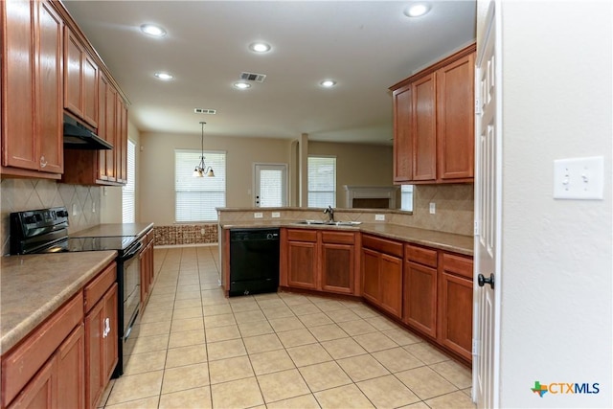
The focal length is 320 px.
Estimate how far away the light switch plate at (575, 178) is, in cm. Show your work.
Edges: (553, 178), (604, 178)
Physical size ≈ 14.5 cm
Size in the image = 604 - 553 = 51 px
Depth = focal length × physical size / size in the image = 320 × 14.5 / 51 = 91.0 cm
